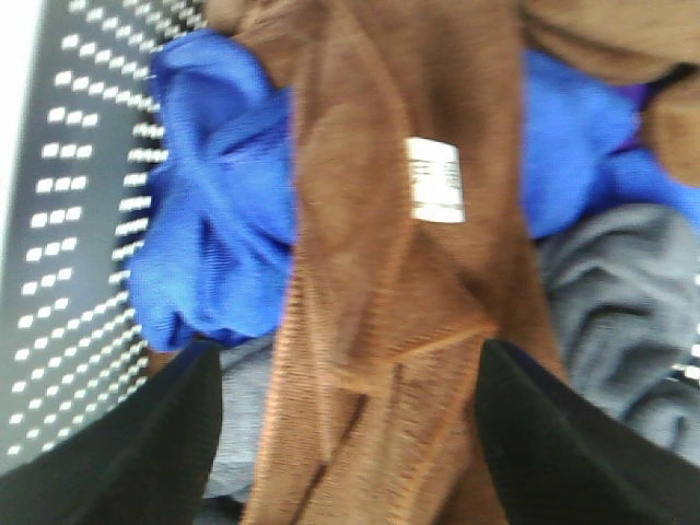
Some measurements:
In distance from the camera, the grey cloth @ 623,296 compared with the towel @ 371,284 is farther.
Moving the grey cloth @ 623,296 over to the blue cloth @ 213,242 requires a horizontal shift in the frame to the left.
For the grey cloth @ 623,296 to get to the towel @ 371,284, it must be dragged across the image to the left.
